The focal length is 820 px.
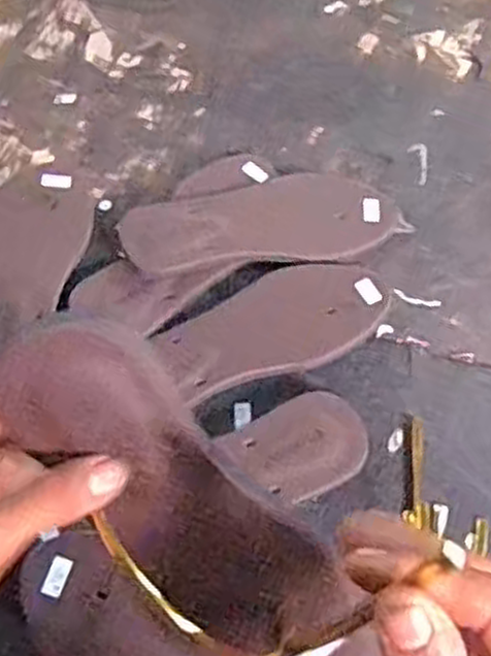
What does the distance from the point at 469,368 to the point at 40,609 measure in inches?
14.49

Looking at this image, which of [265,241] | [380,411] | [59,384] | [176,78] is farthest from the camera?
[176,78]

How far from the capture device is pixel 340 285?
687 mm

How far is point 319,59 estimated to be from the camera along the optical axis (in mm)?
844

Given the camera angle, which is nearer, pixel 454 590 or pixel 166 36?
pixel 454 590

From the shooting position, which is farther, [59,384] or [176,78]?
[176,78]

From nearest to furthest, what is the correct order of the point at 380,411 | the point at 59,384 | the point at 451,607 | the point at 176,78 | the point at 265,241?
the point at 451,607 → the point at 59,384 → the point at 380,411 → the point at 265,241 → the point at 176,78

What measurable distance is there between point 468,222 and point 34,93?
1.541ft

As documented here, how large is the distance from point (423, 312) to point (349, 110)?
0.241 m

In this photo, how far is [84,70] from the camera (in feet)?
2.861

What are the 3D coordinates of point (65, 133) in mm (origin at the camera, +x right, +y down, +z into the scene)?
(-185, -200, 830)

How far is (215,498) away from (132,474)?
6.9 cm

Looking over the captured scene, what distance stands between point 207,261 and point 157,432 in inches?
14.03

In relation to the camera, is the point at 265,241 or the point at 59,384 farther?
the point at 265,241

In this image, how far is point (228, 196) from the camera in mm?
737

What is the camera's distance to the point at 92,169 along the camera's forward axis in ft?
2.615

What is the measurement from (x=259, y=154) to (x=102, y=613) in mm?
438

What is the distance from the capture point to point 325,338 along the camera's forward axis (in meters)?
0.667

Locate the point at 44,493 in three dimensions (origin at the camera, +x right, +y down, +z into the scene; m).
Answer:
(-0.082, 0.067, 0.341)

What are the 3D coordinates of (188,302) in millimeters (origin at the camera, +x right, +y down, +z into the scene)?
(-48, -21, 684)

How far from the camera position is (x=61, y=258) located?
688 mm

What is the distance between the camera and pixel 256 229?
2.366ft

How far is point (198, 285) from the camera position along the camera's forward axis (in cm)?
69.2
